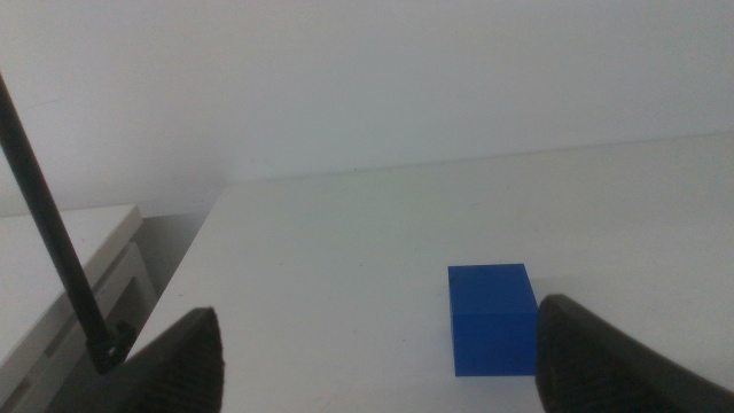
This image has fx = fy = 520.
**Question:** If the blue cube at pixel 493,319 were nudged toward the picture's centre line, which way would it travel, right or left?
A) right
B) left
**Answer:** B) left

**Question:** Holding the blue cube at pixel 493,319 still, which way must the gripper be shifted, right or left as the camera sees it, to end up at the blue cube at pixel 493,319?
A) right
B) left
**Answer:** A) right

